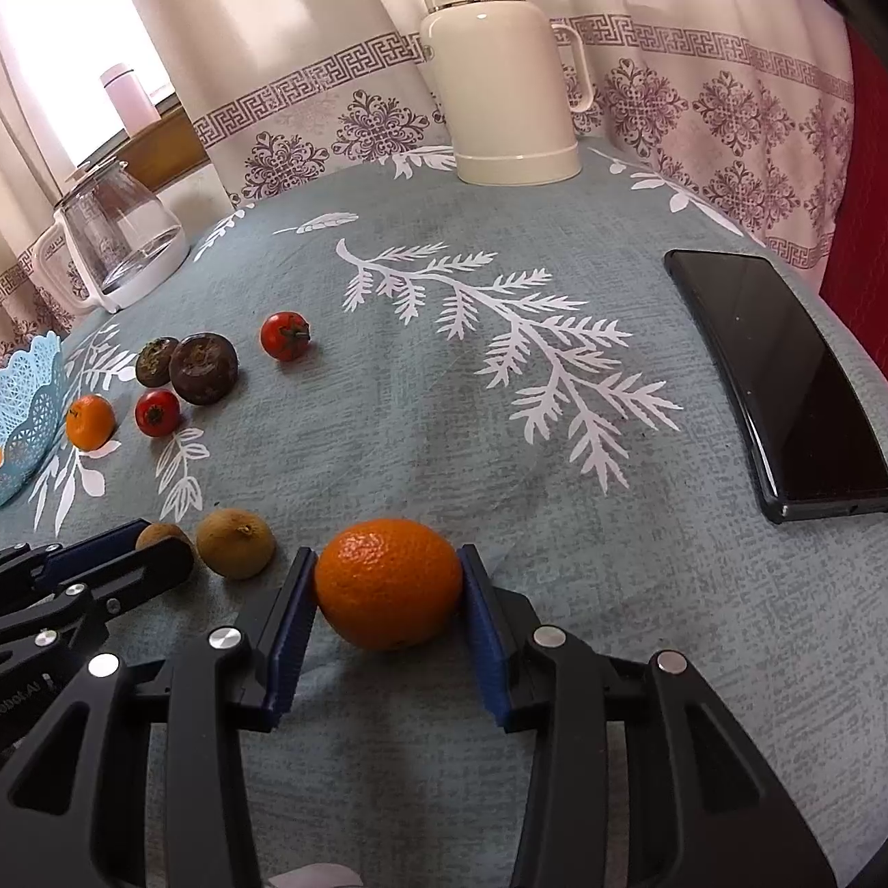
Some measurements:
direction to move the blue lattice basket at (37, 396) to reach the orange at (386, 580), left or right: right
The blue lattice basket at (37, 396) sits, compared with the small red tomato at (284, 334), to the left in the photo.
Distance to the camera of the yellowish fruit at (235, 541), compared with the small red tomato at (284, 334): closer.
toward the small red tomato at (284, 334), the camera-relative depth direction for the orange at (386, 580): farther
